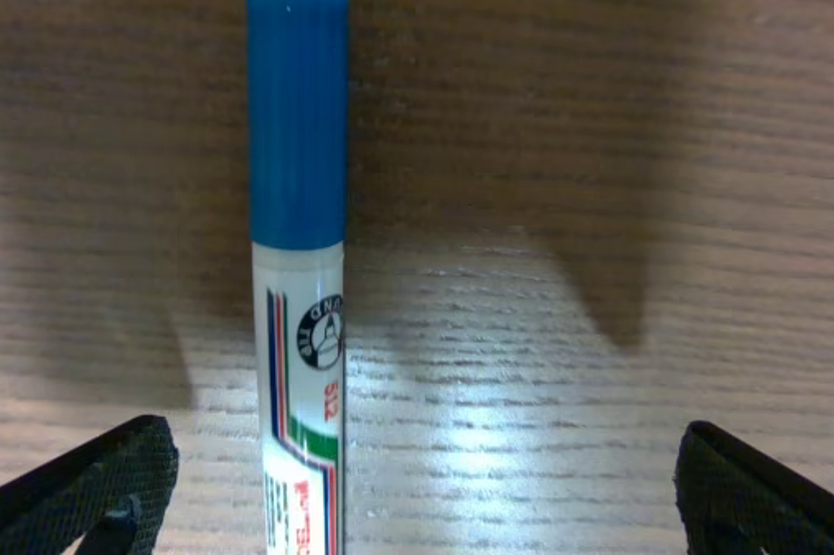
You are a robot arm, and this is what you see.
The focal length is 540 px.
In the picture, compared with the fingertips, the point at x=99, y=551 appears lower.
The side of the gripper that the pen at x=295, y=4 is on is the left.
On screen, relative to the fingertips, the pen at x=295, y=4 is higher.
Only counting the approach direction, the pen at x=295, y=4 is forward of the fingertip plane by 0.011 meters.
